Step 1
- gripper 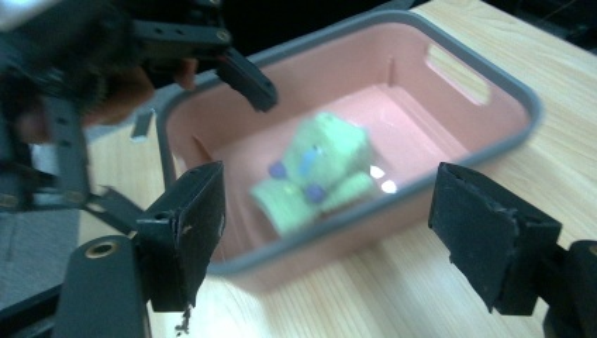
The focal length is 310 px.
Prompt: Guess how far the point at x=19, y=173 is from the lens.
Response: Its depth is about 4.9 inches.

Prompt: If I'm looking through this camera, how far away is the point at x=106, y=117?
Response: Its depth is about 7.5 inches.

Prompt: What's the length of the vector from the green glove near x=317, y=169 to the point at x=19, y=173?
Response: Around 7.4 inches.

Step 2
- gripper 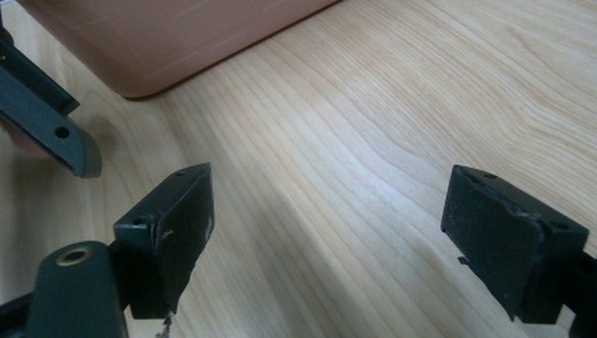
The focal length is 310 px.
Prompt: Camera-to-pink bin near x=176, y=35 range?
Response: Close to 6.5 inches.

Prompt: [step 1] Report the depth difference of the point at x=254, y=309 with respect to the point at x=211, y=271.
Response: It's 2.7 inches farther away.

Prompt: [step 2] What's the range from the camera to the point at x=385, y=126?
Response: The depth is 5.8 inches.

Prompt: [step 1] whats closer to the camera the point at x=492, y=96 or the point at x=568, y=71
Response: Pretty sure it's the point at x=492, y=96.

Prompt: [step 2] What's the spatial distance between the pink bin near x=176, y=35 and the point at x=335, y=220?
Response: About 5.1 inches apart.

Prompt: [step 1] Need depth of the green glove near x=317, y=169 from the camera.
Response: 10.2 inches.

